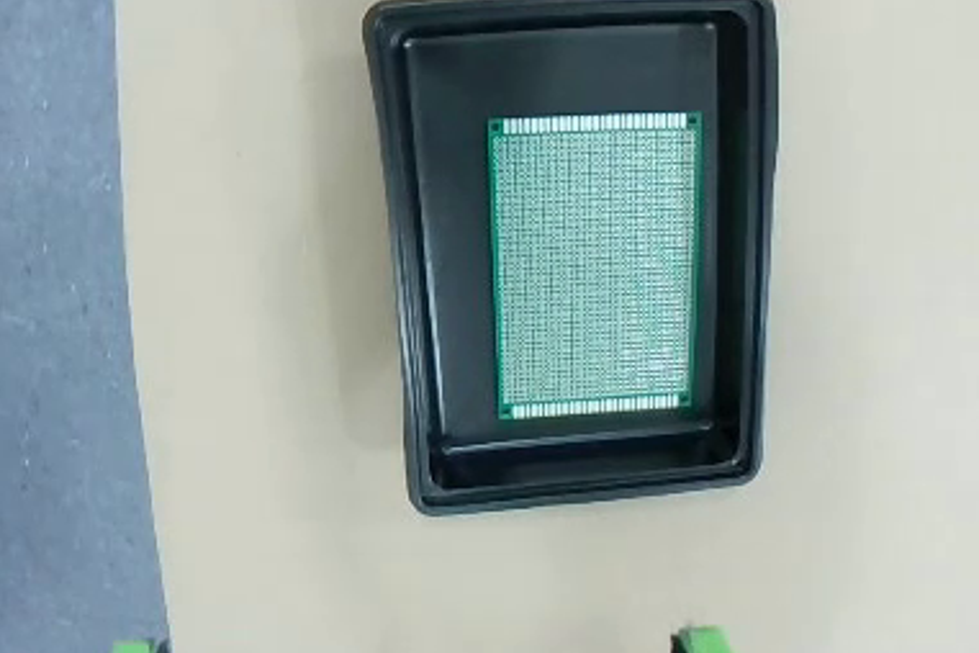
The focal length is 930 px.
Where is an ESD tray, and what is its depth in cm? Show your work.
Pixel: (399, 255)
Endpoints: (395, 259), (768, 223)
Span in pixels = √((768 − 395)² + (259 − 223)²) = 375 px
Actual span ≈ 13.4 cm
Distance = focal length × actual span ÷ span in pixels = 930 × 13.4 ÷ 375 = 33.2 cm
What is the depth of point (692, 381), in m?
0.37
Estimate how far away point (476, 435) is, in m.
0.38
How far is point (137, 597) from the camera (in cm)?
151.3
